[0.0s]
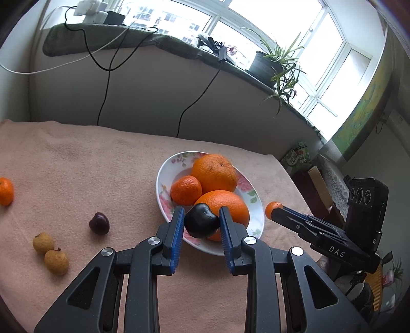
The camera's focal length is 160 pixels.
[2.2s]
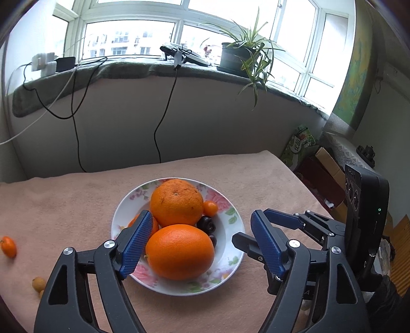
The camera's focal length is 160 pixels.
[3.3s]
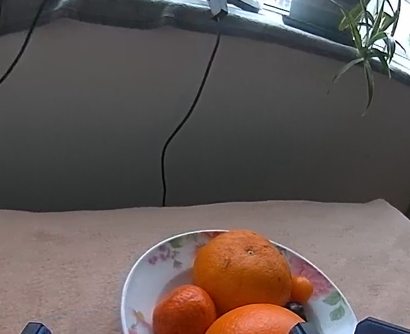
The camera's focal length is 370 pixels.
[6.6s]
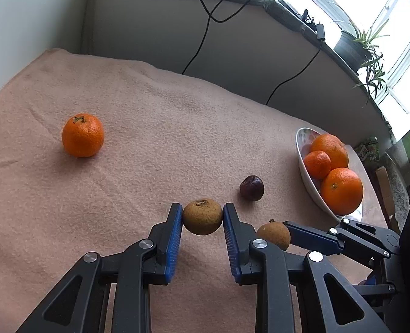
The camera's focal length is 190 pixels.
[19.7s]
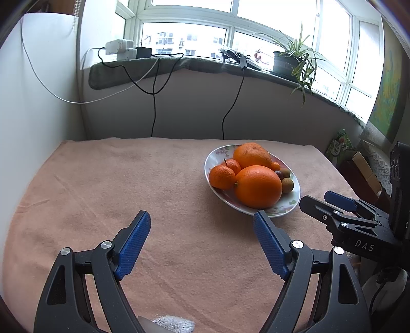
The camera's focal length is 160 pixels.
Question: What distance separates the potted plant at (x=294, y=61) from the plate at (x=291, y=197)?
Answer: Around 19.9 inches

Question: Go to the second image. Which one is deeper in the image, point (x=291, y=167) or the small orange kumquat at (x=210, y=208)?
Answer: Point (x=291, y=167)

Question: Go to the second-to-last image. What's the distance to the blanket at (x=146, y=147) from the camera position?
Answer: Around 6.5 inches

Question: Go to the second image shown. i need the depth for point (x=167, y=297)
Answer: Around 5.4 inches

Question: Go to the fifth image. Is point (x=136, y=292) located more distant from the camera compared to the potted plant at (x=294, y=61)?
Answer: Nope

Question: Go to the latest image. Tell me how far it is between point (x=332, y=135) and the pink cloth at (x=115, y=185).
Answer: Around 38.9 inches

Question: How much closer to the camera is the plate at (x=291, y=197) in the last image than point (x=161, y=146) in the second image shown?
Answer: 8.5 inches

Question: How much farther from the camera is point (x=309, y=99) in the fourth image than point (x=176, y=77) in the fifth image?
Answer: 3.3 inches

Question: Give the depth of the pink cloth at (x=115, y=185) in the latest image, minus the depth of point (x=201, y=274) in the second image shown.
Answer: 3.7 inches

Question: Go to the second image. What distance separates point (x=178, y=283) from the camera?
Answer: Around 5.5 inches

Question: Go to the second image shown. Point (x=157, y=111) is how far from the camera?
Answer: Around 14.8 inches

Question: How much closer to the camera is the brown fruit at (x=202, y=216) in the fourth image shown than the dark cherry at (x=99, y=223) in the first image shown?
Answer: 1.0 inches

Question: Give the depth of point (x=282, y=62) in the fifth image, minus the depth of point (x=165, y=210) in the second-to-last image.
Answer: 12.3 inches

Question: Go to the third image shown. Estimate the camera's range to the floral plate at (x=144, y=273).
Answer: Around 9.9 inches

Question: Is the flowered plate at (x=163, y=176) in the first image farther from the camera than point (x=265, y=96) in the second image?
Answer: Nope

